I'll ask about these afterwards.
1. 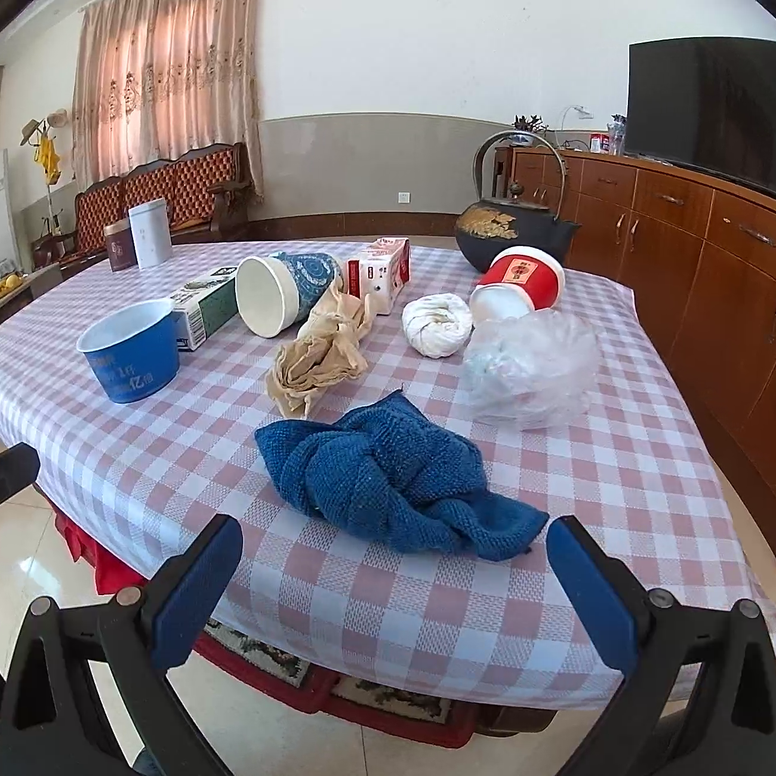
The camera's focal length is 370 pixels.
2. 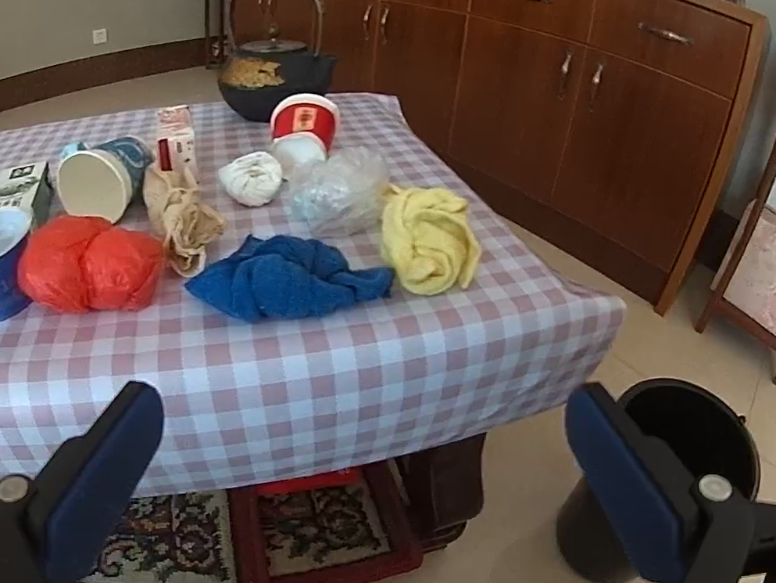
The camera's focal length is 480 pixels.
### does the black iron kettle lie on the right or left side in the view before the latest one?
right

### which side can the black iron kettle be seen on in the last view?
left

